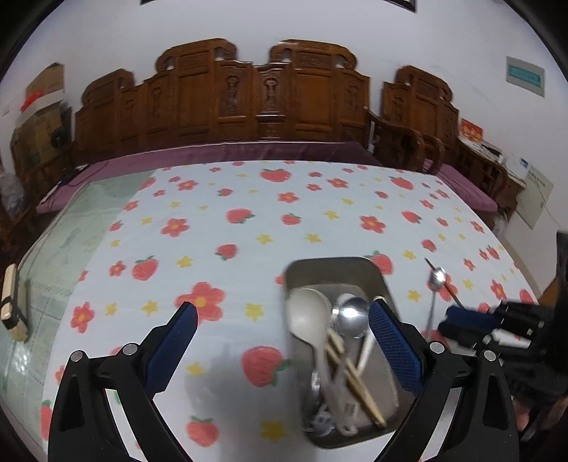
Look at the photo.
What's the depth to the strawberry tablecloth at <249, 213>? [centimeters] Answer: The strawberry tablecloth at <249, 213> sits 42.0 cm from the camera.
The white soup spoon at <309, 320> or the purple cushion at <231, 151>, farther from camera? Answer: Checking the white soup spoon at <309, 320> against the purple cushion at <231, 151>, the farther from the camera turns out to be the purple cushion.
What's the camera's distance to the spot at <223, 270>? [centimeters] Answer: The distance from the camera to the spot at <223, 270> is 31.3 cm.
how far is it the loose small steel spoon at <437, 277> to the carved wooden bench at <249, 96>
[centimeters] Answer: The distance from the loose small steel spoon at <437, 277> to the carved wooden bench at <249, 96> is 123.7 cm.
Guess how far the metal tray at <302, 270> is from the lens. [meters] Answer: From the lens, the metal tray at <302, 270> is about 0.268 m away.
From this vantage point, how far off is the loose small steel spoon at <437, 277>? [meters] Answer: The z-distance from the camera to the loose small steel spoon at <437, 277> is 0.290 m.
